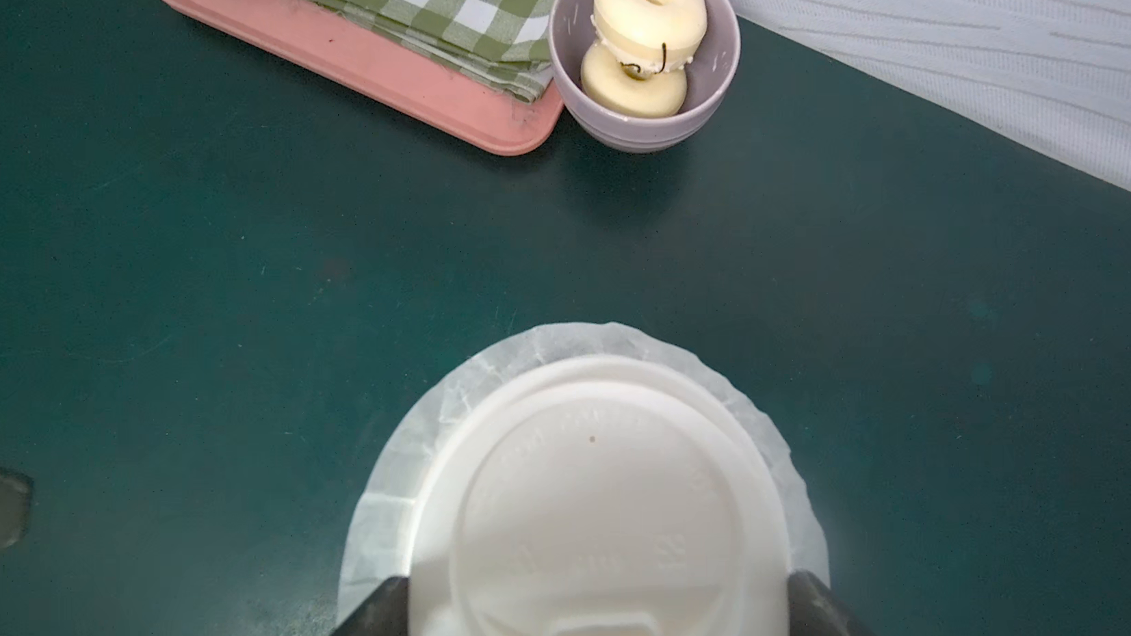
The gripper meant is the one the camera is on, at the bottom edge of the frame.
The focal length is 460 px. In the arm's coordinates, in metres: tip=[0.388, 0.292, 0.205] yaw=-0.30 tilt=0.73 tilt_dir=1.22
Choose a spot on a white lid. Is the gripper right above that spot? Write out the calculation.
White lid: at (601, 547)
Spot straight below the gripper: (583, 608)
Error right in the picture ≈ 0.004 m
Error up in the picture ≈ 0.012 m
Picture right, in the arm's axes = (cos(yaw), sin(yaw)) = (cos(-0.30), sin(-0.30)) = (0.955, -0.296)
Picture up, in the arm's axes = (-sin(yaw), cos(yaw)) = (0.296, 0.955)
Move = error right * picture right + error up * picture up = 0.004 * (0.955, -0.296) + 0.012 * (0.296, 0.955) = (0.007, 0.010) m
New position = tip + move = (0.388, 0.292) + (0.007, 0.010) = (0.395, 0.302) m
Length of the move = sqrt(0.007^2 + 0.010^2) = 0.012 m
Lined up (within 0.02 m)? 0.012 < 0.02, so yes
